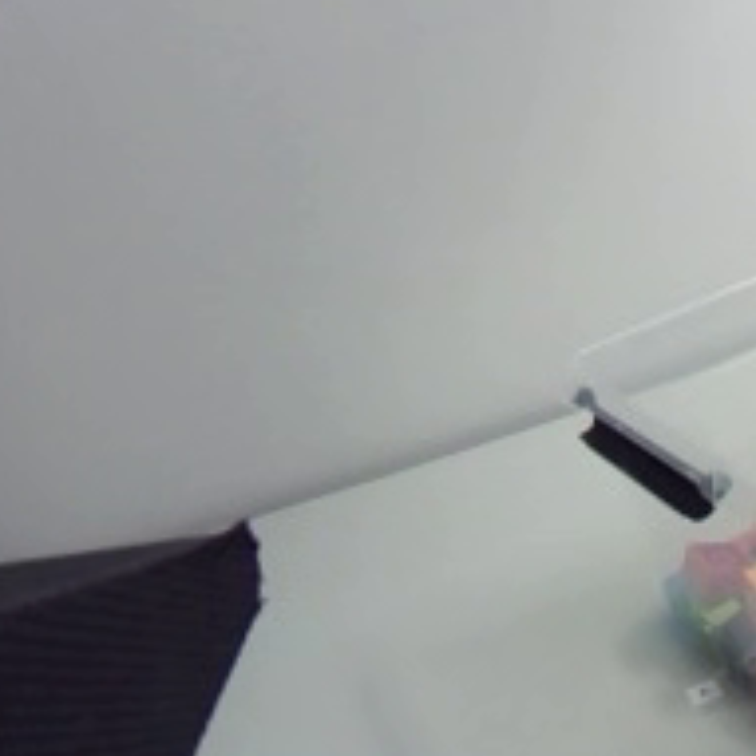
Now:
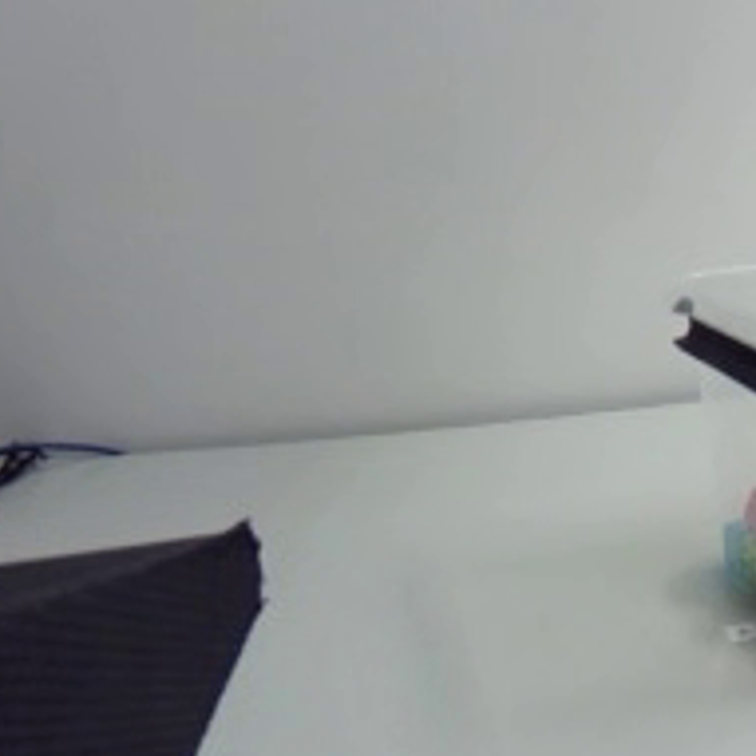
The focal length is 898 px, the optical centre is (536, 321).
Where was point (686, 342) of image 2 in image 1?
[592, 439]
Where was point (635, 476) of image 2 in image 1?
[561, 514]
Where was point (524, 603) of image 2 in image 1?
[482, 694]
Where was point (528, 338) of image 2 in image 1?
[424, 377]
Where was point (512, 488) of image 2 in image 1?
[442, 551]
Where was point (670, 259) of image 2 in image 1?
[554, 268]
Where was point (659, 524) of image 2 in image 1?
[596, 571]
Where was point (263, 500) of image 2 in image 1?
hidden
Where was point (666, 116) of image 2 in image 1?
[525, 125]
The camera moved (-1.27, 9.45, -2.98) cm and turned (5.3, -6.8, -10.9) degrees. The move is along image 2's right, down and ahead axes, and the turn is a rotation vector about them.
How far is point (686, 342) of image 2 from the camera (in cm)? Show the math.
Match in image 1: (592, 439)
Lens distortion: small
Corrected for the turn = (592, 439) rotated by (-5.3, 6.8, 10.9) degrees = (669, 546)
Disparity in y = 546 - 342 = 204 px
Pixels from centre = 546 - 321 = 225 px
Depth = (focal length * move down - pixels from centre * move ahead) / disparity = (898 * 9.45 - 225 * (-2.98)) / 204 = (8486.1 - (-670.5)) / 204 = 9156.6 / 204 = 44.9 cm
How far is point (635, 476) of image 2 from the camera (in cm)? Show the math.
Match in image 1: (561, 514)
Lens distortion: small
Corrected for the turn = (561, 514) rotated by (-5.3, 6.8, 10.9) degrees = (623, 616)
Disparity in y = 616 - 476 = 140 px
Pixels from centre = 616 - 321 = 295 px
Depth = (focal length * move down - pixels from centre * move ahead) / disparity = (898 * 9.45 - 295 * (-2.98)) / 140 = (8486.1 - (-879.1)) / 140 = 9365.2 / 140 = 66.9 cm
